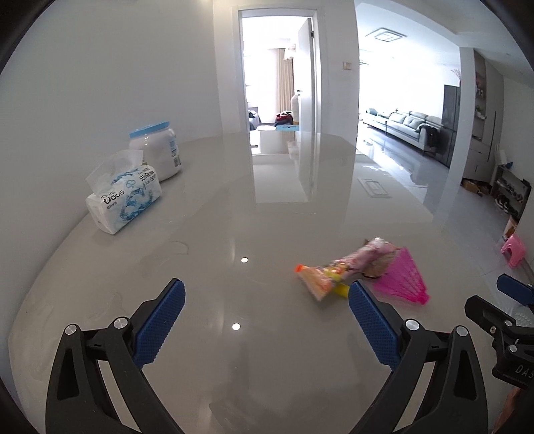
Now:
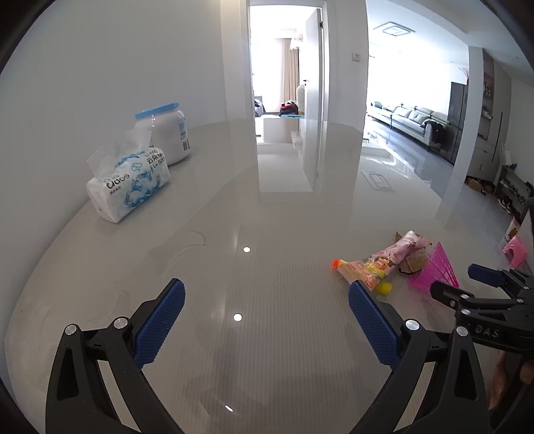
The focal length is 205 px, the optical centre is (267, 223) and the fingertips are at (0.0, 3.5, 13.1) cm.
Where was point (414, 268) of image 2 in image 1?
[379, 272]
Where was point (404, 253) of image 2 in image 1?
[364, 259]
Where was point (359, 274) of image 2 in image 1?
[316, 278]
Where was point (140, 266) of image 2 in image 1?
[133, 273]
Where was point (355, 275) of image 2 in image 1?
[312, 278]
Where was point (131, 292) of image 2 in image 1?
[125, 296]
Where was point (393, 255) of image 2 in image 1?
[352, 260]
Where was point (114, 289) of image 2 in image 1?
[109, 294]
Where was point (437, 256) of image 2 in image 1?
[399, 260]
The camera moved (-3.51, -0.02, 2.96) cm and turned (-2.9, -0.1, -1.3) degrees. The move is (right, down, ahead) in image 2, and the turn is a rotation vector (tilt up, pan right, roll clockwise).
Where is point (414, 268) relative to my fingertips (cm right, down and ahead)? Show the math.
In image 1: (379, 272)
Lens distortion: too large to triangulate
Depth by eye ≈ 18.9 cm
Right of the camera ≈ 17.1 cm
Down from the camera ≈ 5.2 cm
From the fingertips = (right, down, depth) − fingertips = (17.1, 5.2, 18.9) − (0.0, 3.5, 13.1) = (17.1, 1.7, 5.8) cm
Between the fingers? no
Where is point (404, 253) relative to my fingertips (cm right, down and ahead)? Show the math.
In image 1: (364, 259)
Lens distortion: too large to triangulate
Depth by eye ≈ 17.6 cm
Right of the camera ≈ 14.2 cm
Down from the camera ≈ 3.1 cm
From the fingertips = (right, down, depth) − fingertips = (14.2, 3.1, 17.6) − (0.0, 3.5, 13.1) = (14.2, -0.4, 4.5) cm
Between the fingers? no
